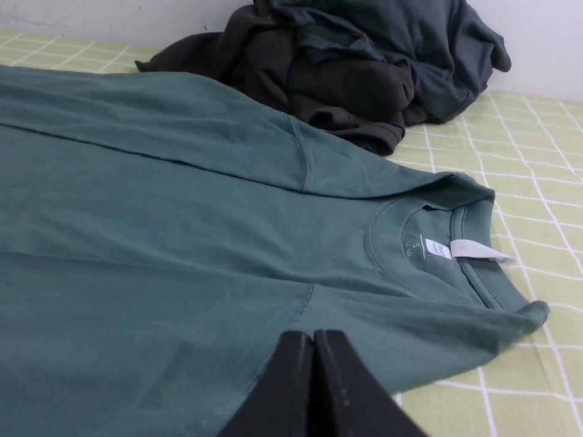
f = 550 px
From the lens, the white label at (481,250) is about 41.2 centimeters away.
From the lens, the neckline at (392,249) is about 41.0 centimeters away.
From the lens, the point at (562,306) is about 37.5 centimeters away.
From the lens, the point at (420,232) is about 43.5 centimeters away.
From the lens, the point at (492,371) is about 31.7 centimeters away.
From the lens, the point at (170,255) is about 37.6 centimeters away.
